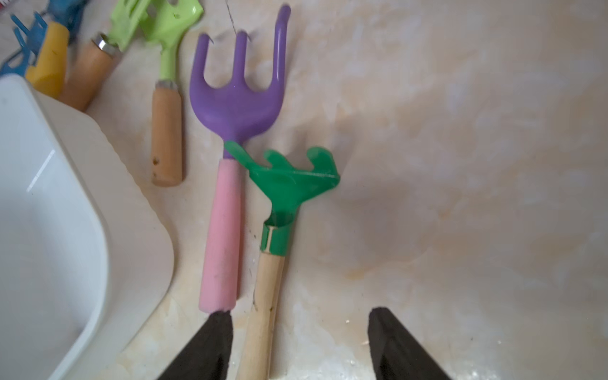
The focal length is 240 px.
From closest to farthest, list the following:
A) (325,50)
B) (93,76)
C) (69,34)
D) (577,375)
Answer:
(577,375) → (325,50) → (93,76) → (69,34)

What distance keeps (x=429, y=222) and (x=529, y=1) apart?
143mm

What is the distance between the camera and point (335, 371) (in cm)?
15.4

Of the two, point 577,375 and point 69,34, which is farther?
point 69,34

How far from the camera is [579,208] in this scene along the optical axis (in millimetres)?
133

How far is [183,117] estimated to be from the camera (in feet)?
0.733

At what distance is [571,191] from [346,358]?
155 mm

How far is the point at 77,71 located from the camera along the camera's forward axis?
0.243 meters

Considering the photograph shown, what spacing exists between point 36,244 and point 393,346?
0.375 metres

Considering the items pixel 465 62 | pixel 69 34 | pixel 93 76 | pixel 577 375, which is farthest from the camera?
pixel 69 34

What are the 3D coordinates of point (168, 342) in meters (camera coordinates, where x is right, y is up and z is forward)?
(-0.111, -0.116, 0.191)

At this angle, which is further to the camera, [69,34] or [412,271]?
[69,34]

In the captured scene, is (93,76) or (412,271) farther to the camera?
(93,76)

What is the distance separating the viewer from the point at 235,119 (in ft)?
0.608

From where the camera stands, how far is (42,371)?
0.611 ft

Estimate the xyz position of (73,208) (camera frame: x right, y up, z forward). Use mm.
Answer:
(-247, -19, 249)

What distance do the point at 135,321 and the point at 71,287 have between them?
0.381 feet

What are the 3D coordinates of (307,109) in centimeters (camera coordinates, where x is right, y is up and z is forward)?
(0.3, 5.8, 18.7)

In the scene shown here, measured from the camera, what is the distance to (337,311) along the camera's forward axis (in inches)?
6.25

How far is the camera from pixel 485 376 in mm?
133

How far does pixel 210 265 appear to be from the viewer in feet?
0.562

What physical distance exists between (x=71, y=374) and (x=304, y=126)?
215mm

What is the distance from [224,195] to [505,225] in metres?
0.180
